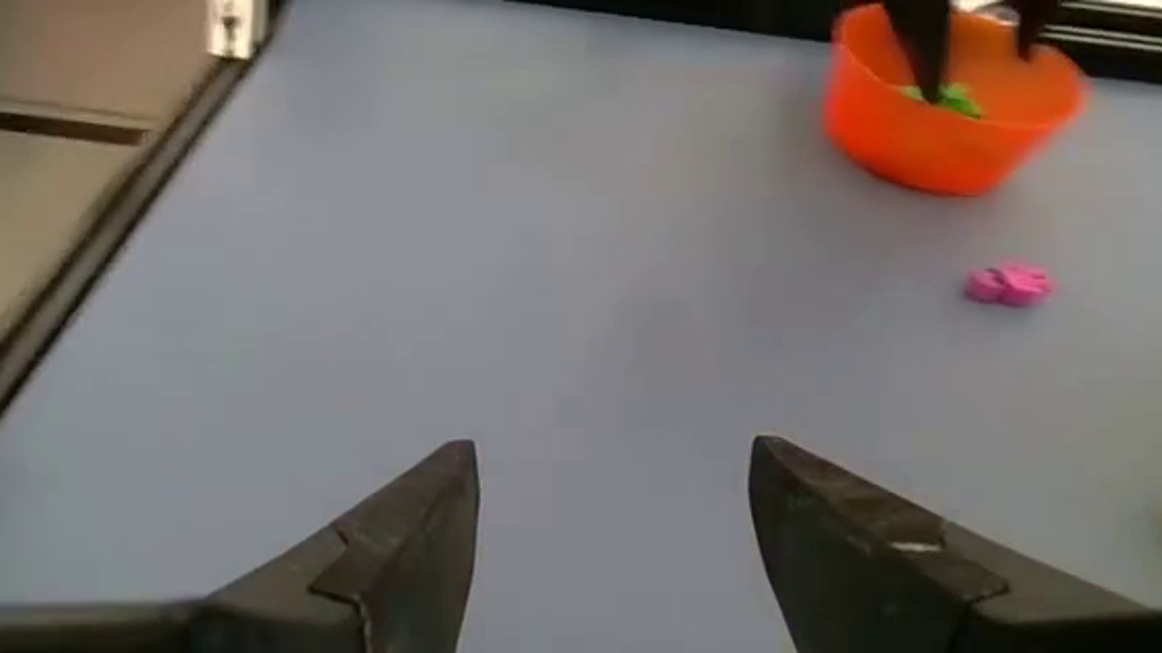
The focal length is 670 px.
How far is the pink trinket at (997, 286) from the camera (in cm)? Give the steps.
Real size ~ 3.7 cm
Endpoints: (965, 286), (1052, 286)
Size in pixels = 1052 - 965 = 87 px
Depth = focal length * real size / size in pixels = 670 * 3.7 / 87 = 28.5 cm
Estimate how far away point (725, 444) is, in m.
0.228
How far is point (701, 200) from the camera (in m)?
0.312
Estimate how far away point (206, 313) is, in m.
0.246
